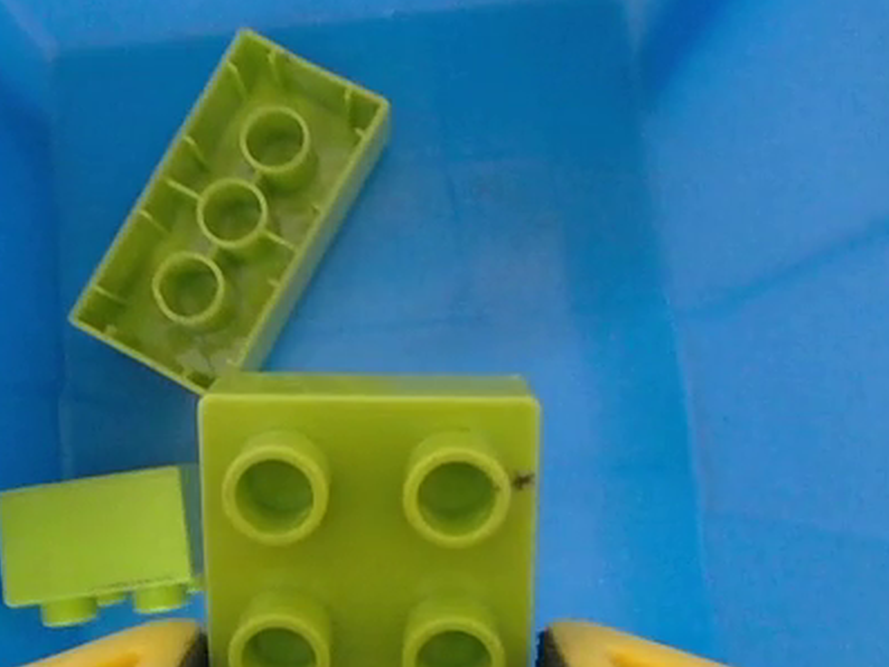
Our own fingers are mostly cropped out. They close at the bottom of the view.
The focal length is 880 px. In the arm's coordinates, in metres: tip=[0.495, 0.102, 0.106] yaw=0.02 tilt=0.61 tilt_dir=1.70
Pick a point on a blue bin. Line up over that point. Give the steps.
Blue bin: at (813, 251)
Where the gripper would land: (377, 661)
Offset right in the image ≈ 0.058 m
Offset up in the image ≈ 0.049 m
Image right, in the arm's axes = (cos(yaw), sin(yaw)) = (cos(0.02), sin(0.02)) = (1.000, 0.020)
Image up, in the arm's axes = (-sin(yaw), cos(yaw)) = (-0.020, 1.000)
Move = offset right × image right + offset up × image up = 0.058 × (1.000, 0.020) + 0.049 × (-0.020, 1.000) = (0.057, 0.050) m
Goal = tip + move = (0.495, 0.102) + (0.057, 0.050) = (0.552, 0.152) m
Distance to move = √(0.057² + 0.050²) = 0.076 m
Lined up already (within 0.02 m)? 0.076 ≥ 0.02, so no
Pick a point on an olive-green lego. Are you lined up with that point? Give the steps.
Olive-green lego: at (370, 587)
Where the gripper would land: (377, 661)
Offset right in the image ≈ 0.000 m
Offset up in the image ≈ 0.009 m
Image right, in the arm's axes = (cos(yaw), sin(yaw)) = (cos(0.02), sin(0.02)) = (1.000, 0.020)
Image up, in the arm's axes = (-sin(yaw), cos(yaw)) = (-0.020, 1.000)
Move = offset right × image right + offset up × image up = 0.000 × (1.000, 0.020) + 0.009 × (-0.020, 1.000) = (0.000, 0.009) m
Goal = tip + move = (0.495, 0.102) + (0.000, 0.009) = (0.495, 0.111) m
Distance to move = √(0.000² + 0.009²) = 0.009 m
Lined up (within 0.02 m)? 0.009 < 0.02, so yes
